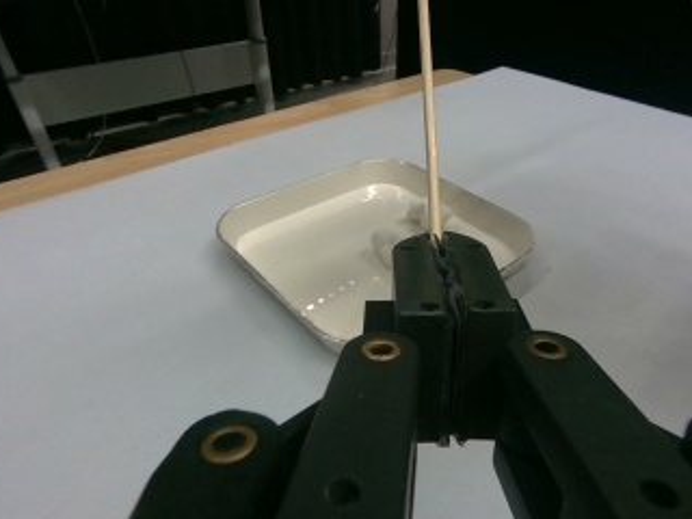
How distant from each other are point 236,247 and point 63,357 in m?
0.105

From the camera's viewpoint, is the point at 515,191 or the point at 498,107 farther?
the point at 498,107

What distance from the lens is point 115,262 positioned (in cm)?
29.7

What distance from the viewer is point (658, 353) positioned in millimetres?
217

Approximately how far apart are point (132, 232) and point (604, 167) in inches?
14.38

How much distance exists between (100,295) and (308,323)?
13.0cm

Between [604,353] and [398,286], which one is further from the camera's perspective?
[604,353]

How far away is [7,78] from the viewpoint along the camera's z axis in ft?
4.612

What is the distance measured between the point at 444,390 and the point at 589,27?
3.139 feet

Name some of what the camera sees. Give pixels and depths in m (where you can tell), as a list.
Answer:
- white square tray (258, 232): 0.310 m
- thin wooden skewer (431, 120)

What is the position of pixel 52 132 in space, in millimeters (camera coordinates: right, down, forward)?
(-1074, -467, 1834)

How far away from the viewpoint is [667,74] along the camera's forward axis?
2.327 ft

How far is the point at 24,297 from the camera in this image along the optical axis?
275mm

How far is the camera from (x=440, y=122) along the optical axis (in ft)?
1.512

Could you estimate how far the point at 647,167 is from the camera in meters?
0.373

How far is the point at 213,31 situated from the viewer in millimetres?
1857

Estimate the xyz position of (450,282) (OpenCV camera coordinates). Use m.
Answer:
(0.020, 0.004, 0.086)
